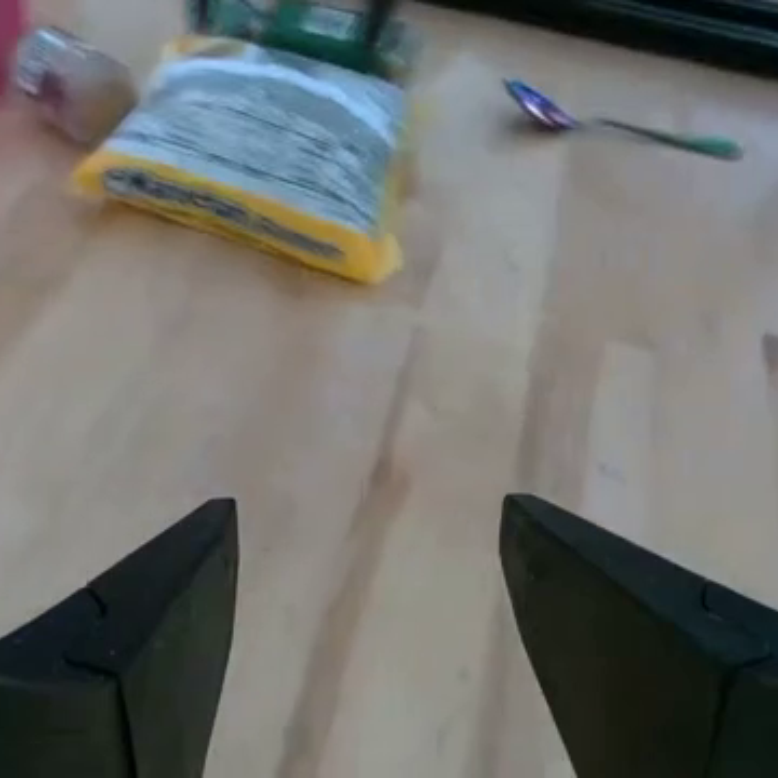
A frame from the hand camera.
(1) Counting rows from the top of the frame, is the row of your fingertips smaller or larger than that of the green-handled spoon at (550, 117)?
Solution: larger
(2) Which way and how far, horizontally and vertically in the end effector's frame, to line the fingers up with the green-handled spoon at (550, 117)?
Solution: right: 125 mm, up: 68 mm
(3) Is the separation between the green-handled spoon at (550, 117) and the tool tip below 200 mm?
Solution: nope
